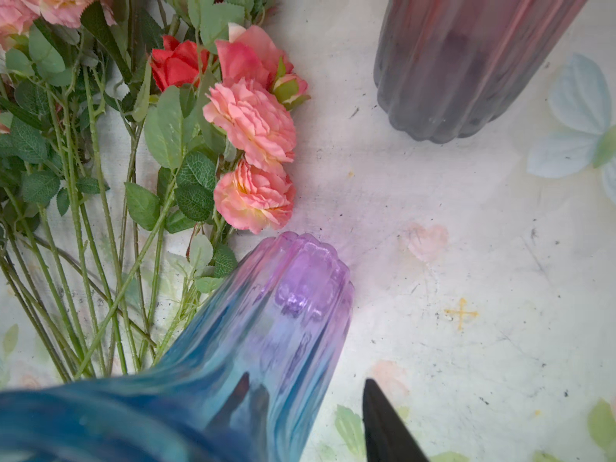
- shift to point the gripper at the pale blue paper butterfly: 8.6 in to the right; 2.5 in up
